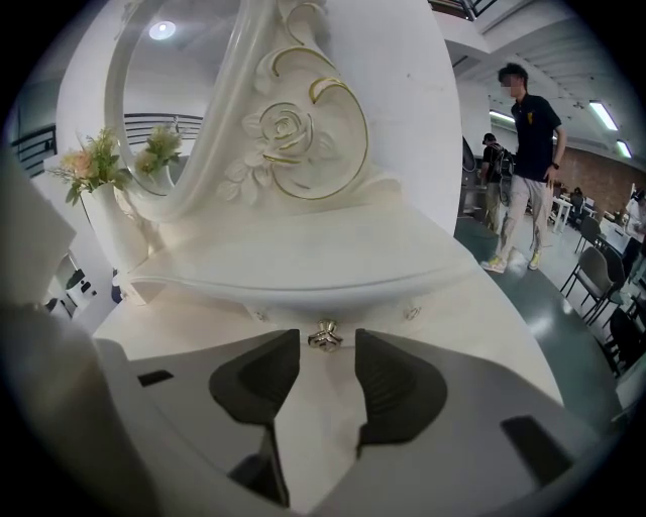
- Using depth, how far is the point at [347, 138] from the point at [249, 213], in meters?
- 0.157 metres
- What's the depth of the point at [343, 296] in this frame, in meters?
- 0.078 metres
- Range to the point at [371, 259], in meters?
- 0.085 metres
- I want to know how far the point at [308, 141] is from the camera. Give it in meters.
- 0.132 metres
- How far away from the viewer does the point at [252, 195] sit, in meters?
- 0.183 metres
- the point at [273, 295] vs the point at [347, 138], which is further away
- the point at [347, 138]
